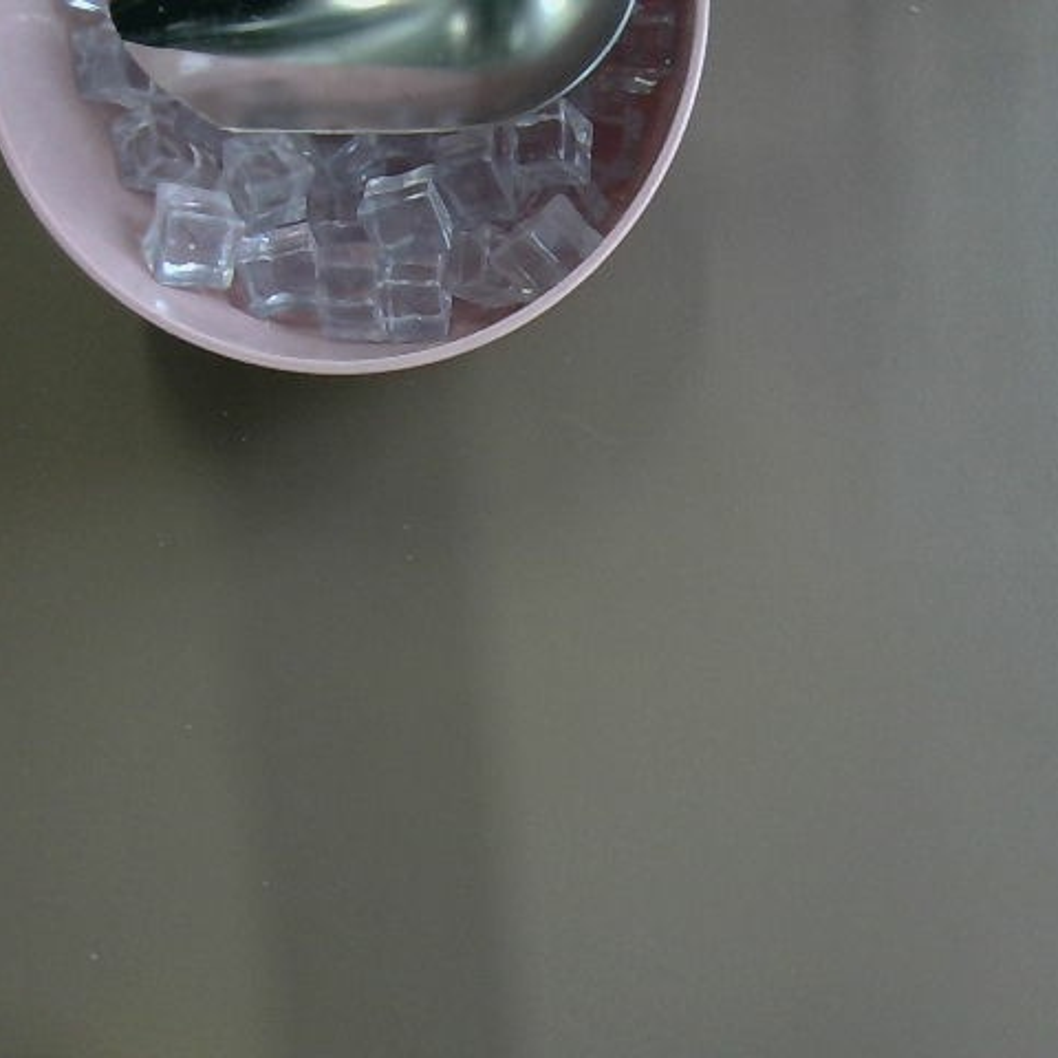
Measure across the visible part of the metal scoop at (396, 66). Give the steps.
Physical span ≈ 13.0 cm
Endpoints: (144, 66), (591, 66)
Apparent span = 591 - 144 = 447 px
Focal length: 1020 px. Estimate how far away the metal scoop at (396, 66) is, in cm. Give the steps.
Depth = focal length × physical span / apparent span = 1020 × 13.0 / 447 = 29.7 cm
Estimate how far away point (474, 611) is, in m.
0.379
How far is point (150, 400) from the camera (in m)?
0.377
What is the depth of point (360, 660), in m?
0.380
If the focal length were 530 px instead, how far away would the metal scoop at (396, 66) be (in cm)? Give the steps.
Depth = focal length × physical span / apparent span = 530 × 13.0 / 447 = 15.4 cm
